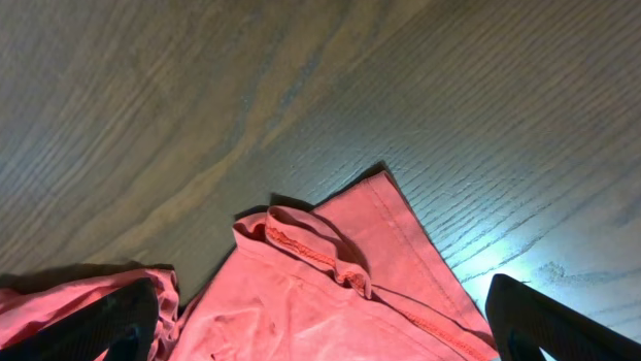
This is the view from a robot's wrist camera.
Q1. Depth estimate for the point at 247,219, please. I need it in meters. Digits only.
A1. 0.247

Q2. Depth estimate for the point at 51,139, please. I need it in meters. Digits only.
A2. 0.256

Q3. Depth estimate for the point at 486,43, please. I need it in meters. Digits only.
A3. 0.185

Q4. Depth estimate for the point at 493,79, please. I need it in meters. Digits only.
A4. 0.190

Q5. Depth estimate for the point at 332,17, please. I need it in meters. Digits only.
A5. 0.194

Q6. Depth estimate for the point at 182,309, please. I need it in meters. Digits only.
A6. 0.292

